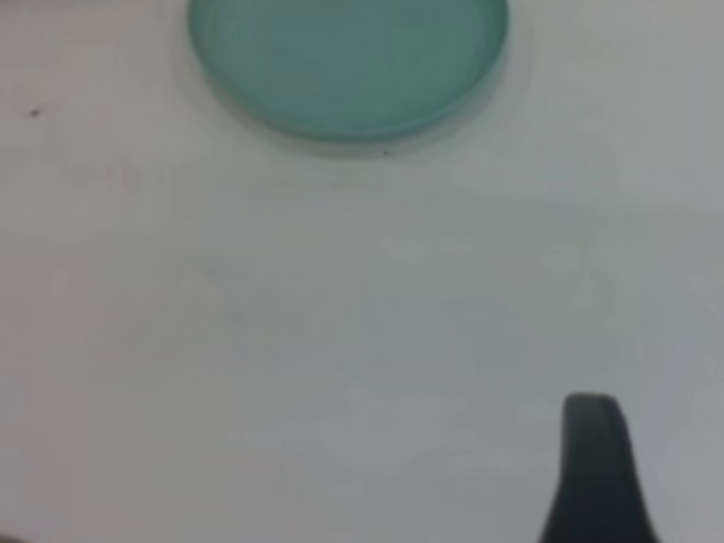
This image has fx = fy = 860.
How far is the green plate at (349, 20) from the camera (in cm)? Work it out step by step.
Physical size ≈ 20.5 cm
Edges: (188, 22), (506, 22)
Size in the image = 506 − 188 = 318 px
Distance from the camera = focal length × physical size ÷ size in the image = 860 × 20.5 ÷ 318 = 55.4 cm
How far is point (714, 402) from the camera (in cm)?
45.5
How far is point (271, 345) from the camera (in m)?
0.46
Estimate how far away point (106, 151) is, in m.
0.52
